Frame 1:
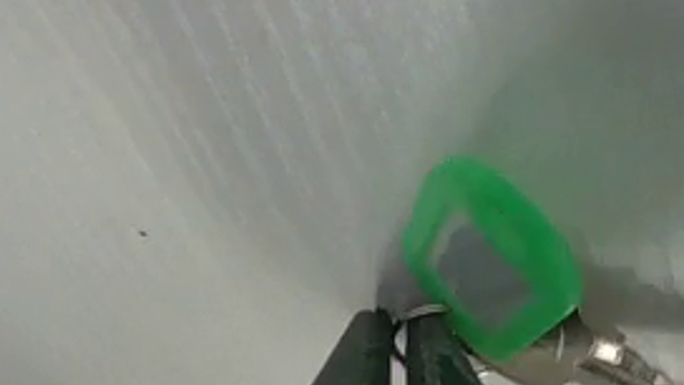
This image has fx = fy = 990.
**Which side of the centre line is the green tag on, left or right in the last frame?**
right

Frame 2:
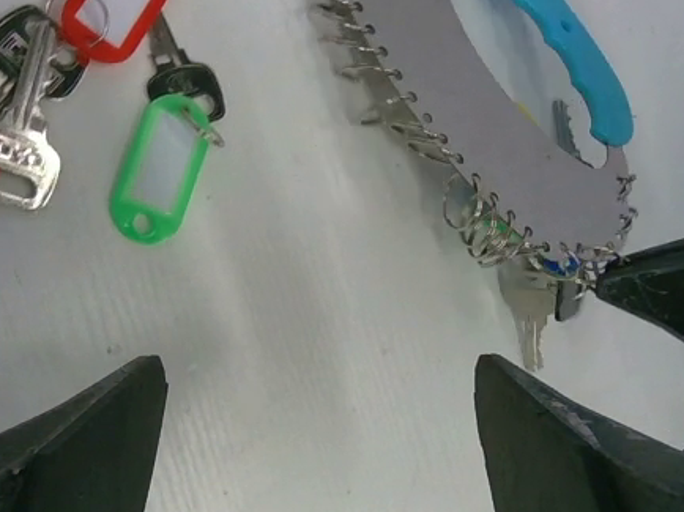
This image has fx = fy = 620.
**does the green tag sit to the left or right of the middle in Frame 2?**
left

